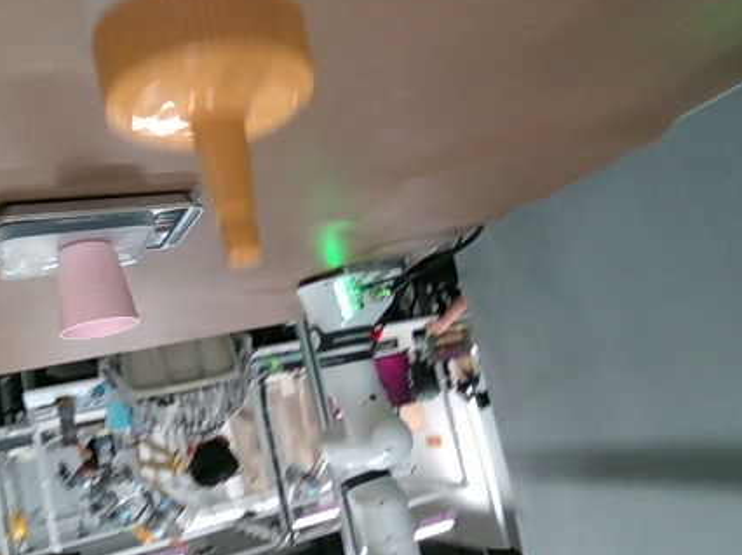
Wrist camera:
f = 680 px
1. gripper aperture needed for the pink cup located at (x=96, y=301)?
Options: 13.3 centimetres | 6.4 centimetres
6.4 centimetres
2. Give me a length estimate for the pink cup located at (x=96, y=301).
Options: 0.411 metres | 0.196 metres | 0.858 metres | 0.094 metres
0.094 metres
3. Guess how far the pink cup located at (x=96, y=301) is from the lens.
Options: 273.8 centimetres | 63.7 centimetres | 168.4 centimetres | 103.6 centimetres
63.7 centimetres
